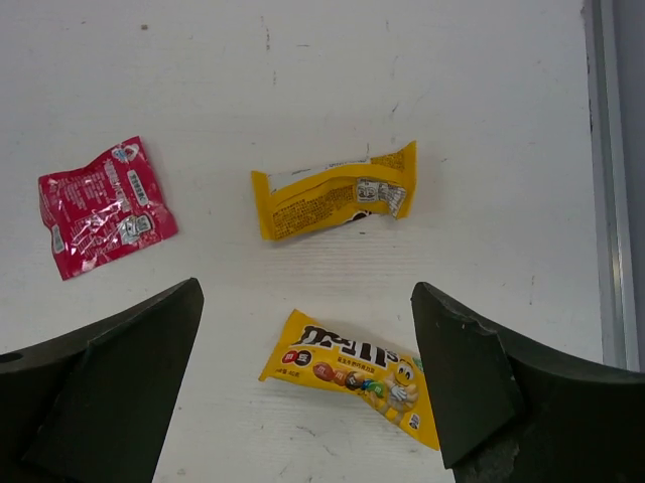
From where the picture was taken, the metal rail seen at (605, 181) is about 32.9 cm away.
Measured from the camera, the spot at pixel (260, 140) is 33.3 cm away.
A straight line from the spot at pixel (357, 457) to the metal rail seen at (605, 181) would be 30.5 cm long.
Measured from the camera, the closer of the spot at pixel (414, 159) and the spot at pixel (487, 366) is the spot at pixel (487, 366).
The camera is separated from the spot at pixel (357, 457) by 30.2 cm.
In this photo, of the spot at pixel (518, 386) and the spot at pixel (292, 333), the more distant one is the spot at pixel (292, 333).
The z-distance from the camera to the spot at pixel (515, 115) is 33.1 cm.
